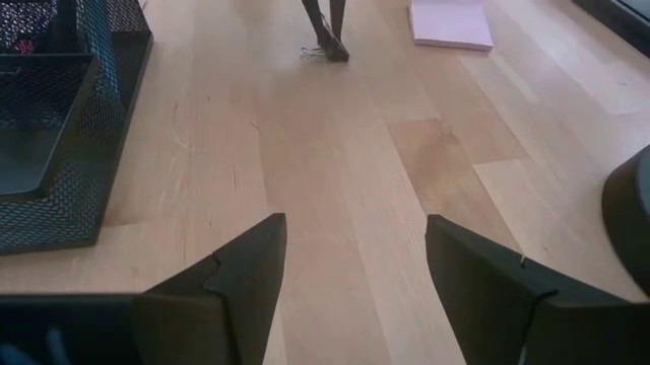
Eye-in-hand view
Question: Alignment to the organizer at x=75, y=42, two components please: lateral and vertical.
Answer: 16.2 cm to the left / 6.7 cm up.

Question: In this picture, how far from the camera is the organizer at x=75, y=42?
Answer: 19.9 cm.

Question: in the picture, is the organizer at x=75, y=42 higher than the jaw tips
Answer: Yes.

